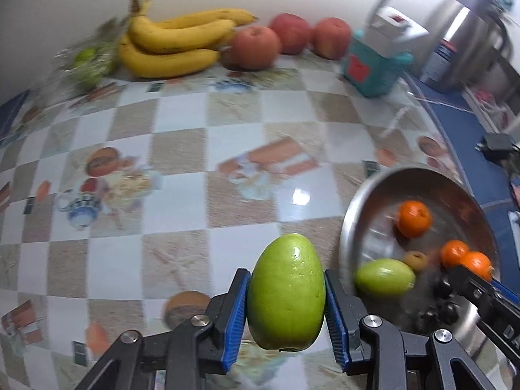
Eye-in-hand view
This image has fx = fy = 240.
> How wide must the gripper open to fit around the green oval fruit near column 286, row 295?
Edge to edge, the green oval fruit near column 286, row 295 spans 3.2 centimeters.
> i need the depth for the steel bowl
The camera is separated from the steel bowl by 23.5 centimeters.
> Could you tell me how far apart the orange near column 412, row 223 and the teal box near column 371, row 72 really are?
The 3D distance between the orange near column 412, row 223 and the teal box near column 371, row 72 comes to 22.3 centimeters.
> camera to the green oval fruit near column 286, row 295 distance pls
The green oval fruit near column 286, row 295 is at a depth of 8.9 centimeters.
